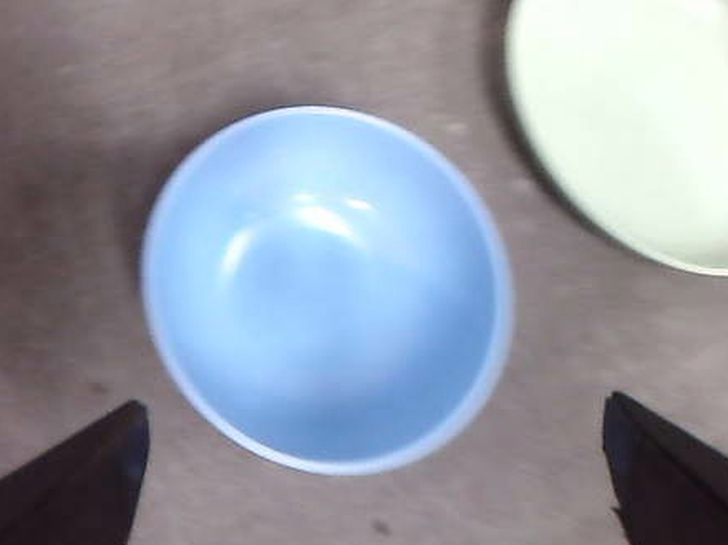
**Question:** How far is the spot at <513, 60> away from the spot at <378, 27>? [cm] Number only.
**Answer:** 6.9

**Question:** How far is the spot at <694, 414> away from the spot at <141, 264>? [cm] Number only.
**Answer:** 27.0

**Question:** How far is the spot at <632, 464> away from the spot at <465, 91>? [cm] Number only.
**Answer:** 29.7

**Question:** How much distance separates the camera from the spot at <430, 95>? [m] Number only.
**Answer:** 0.373

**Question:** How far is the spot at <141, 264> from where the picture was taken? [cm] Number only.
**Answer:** 31.1

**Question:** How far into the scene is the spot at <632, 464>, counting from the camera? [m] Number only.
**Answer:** 0.108

